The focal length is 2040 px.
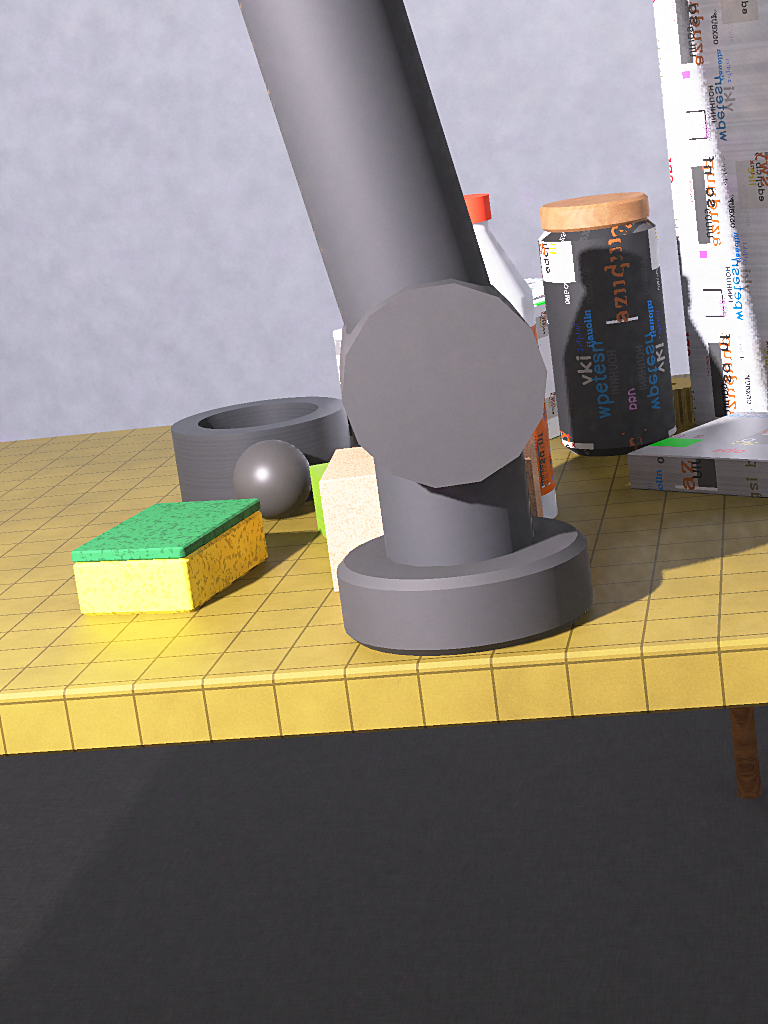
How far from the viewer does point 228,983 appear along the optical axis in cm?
209.8

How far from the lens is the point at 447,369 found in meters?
0.866

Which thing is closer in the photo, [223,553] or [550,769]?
[223,553]

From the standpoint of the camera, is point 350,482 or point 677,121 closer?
point 350,482

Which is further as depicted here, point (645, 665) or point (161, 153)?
point (161, 153)

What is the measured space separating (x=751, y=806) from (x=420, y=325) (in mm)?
1622

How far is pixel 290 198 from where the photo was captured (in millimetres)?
4043

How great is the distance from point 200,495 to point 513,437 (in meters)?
0.404

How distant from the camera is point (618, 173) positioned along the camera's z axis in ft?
12.695

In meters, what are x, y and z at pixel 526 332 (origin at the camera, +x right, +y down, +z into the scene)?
(0.060, -0.076, 0.864)

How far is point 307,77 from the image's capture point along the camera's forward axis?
0.855 metres

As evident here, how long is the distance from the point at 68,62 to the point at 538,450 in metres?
3.200

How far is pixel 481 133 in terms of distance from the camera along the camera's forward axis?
3.916 m

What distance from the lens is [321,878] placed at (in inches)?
91.83

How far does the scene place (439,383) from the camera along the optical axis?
34.14 inches

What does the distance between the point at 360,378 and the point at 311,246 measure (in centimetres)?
322.9

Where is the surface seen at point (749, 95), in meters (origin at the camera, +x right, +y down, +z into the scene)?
(0.213, -0.242, 1.186)
